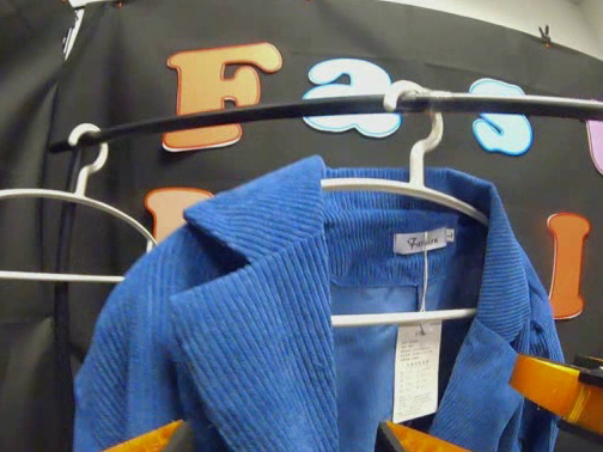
Work out how far the spot at pixel (227, 411) is from the camera's viewpoint. Roughly is fine. around 125 millimeters
Work out how far the spot at pixel (468, 17) is from the camera's viewpoint. Roughly is fine. around 908 millimeters
Work out how far the spot at pixel (151, 2) is from the camera's viewpoint. Roughly is fine. around 910 millimeters
Work out how far the spot at pixel (470, 371) is from the camera's viewpoint. Roughly is fine. around 227 millimeters
Work out how far the spot at pixel (217, 170) is from the camera's viewpoint. Roughly is fine. around 767 millimeters
Work out how far the spot at pixel (427, 409) is from the camera's viewpoint. Roughly is fine. around 240 millimeters
